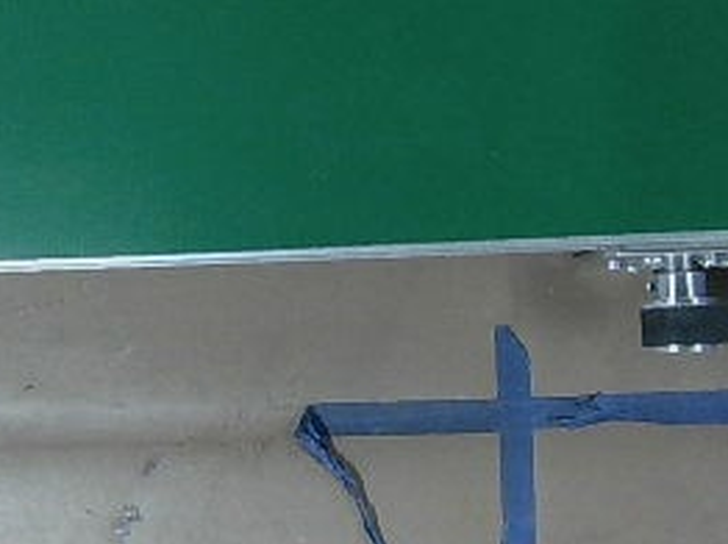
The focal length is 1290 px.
How distant is the point at <587, 414> from the point at <184, 278>? Measure in centimetres.
Answer: Approximately 12.9 cm
what is distance between the point at <607, 487> and the point at <495, 248>
Measure in centimetres.
Answer: Approximately 10.2 cm
How far away from the viewer does the point at <587, 414> sit? Measure in centimetres.
Answer: Approximately 38.8 cm
Say the depth of the point at <495, 248>. Measure in centimetres.
Answer: Approximately 32.5 cm
Work out how far the point at <184, 278> is from the camera's viewpoint. Measure in centimetres.
Answer: Approximately 39.6 cm
Which is the more distant of the point at <654, 398> and the point at <709, 34>?
Answer: The point at <654, 398>
